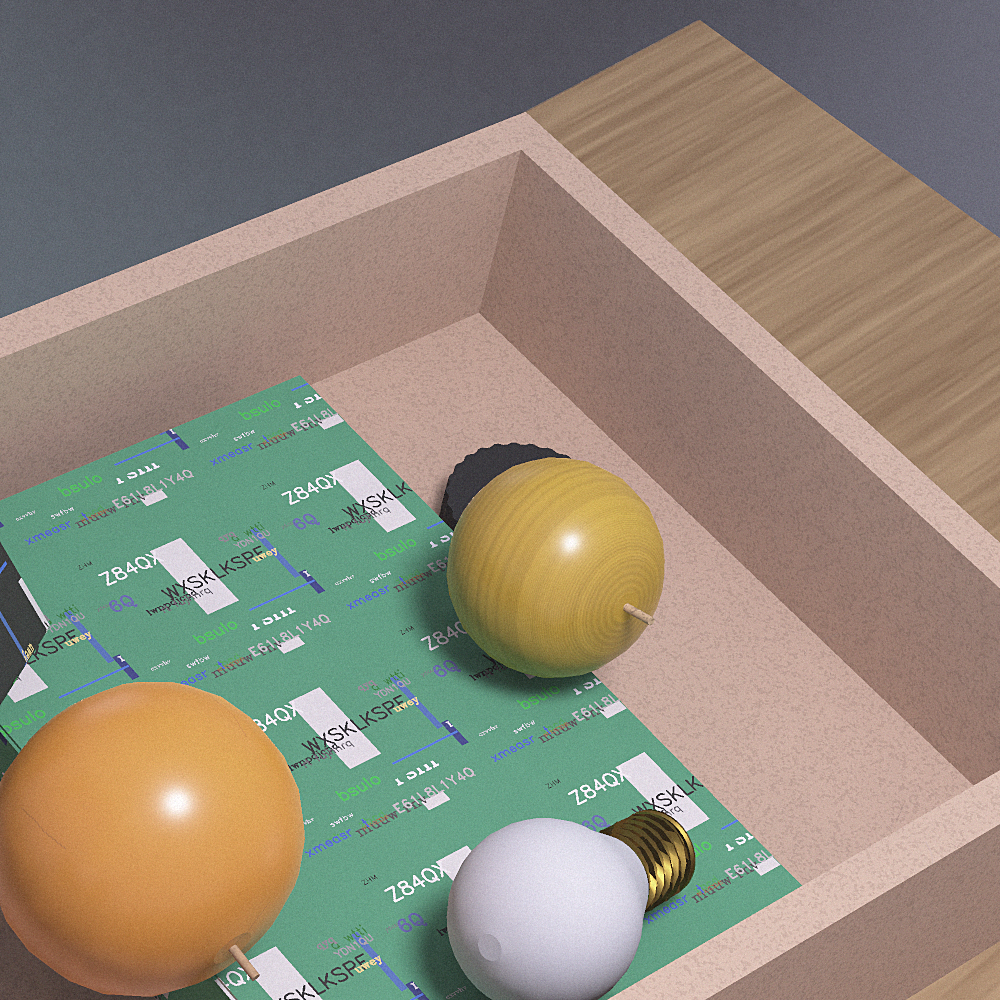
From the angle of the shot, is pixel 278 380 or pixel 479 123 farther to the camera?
pixel 479 123

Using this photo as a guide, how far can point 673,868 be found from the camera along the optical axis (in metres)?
1.013

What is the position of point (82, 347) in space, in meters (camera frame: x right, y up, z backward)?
(-0.124, 0.045, -1.097)

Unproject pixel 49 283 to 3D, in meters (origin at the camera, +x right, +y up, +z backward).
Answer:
(-0.259, 0.124, -2.117)

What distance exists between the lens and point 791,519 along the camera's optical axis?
1.150 m

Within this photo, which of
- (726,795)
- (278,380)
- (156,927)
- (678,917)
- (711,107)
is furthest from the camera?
(711,107)

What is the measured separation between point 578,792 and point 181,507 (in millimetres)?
151

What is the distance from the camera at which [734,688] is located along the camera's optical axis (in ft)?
3.734

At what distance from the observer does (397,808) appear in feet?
3.394

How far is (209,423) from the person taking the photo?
1128mm

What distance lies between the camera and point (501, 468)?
3.830 feet

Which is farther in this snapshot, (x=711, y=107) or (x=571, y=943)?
(x=711, y=107)

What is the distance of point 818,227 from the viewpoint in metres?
1.309

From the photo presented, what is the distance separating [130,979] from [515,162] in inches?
14.03

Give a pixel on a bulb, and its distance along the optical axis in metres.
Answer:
[562,903], 0.956 metres

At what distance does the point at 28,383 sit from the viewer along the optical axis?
42.96 inches

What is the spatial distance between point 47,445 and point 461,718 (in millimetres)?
159

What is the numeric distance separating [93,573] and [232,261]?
112 mm
